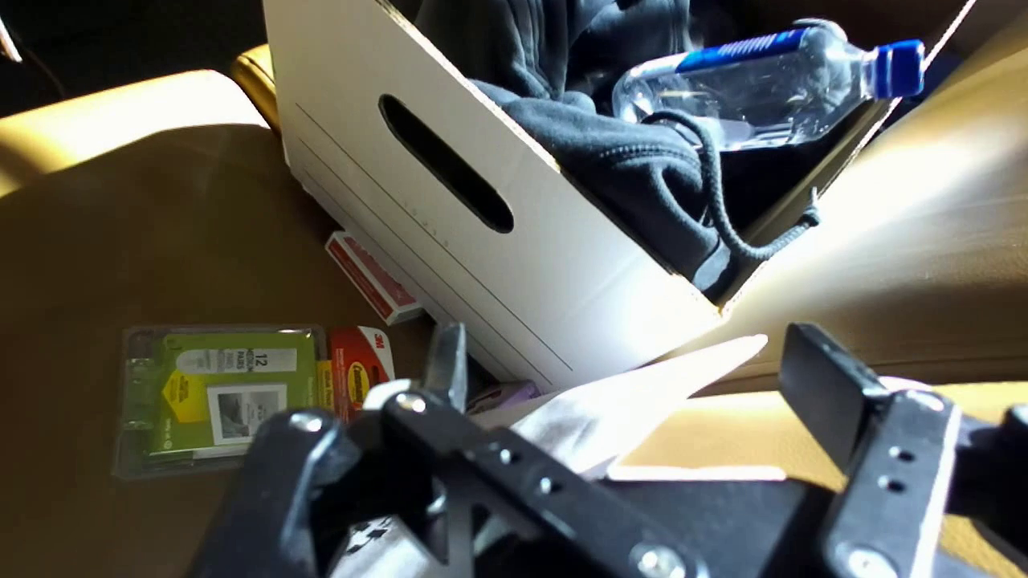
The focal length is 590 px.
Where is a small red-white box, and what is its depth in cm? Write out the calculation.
Position in the image: (374, 277)
Opposite edges: (329, 239), (408, 319)
Size in pixels = sqrt((408 - 329)**2 + (319 - 239)**2) = 112 px
Actual size ~ 9.5 cm
Distance from the camera = focal length * actual size / size in pixels = 590 * 9.5 / 112 = 50.0 cm
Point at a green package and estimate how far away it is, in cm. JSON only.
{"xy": [234, 392], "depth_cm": 38.2}
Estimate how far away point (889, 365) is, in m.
0.232
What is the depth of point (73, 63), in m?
1.131
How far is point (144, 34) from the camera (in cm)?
121.4
